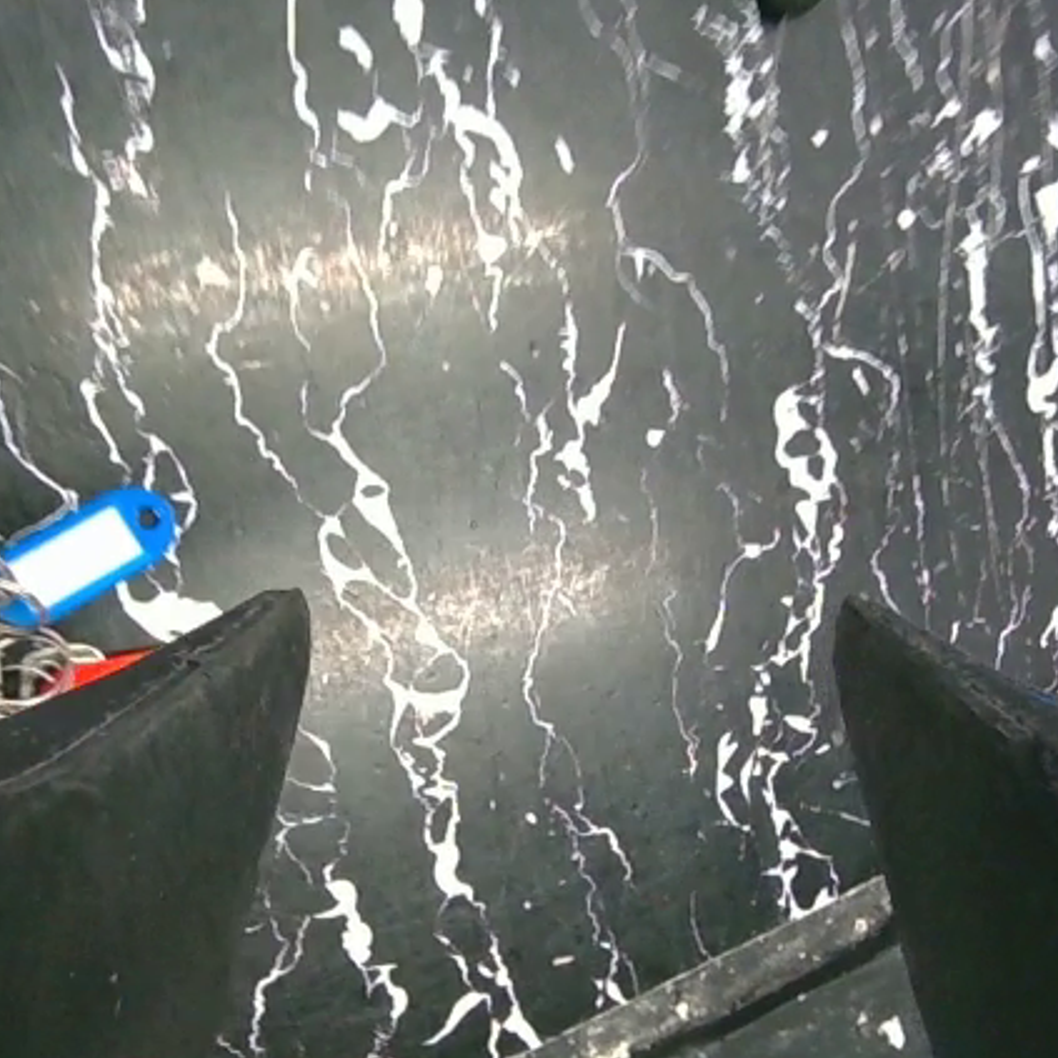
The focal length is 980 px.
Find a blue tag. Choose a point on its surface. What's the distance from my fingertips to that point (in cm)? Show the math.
Where the fingertips would meet: at (569, 618), depth ≈ 14.9 cm
Blue tag: at (88, 556), depth ≈ 25.4 cm
Forward = object depth - fingertip depth = 25.4 - 14.9 = 10.5 cm
Right of the fingertips ≈ -12.7 cm
Down from the fingertips ≈ -0.3 cm
Distance = √(forward² + right² + down²) = √(10.5² + (-12.7)² + (-0.3)²) = 16.5 cm
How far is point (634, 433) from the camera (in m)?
0.33
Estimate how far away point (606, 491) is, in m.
0.33
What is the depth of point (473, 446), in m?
0.30
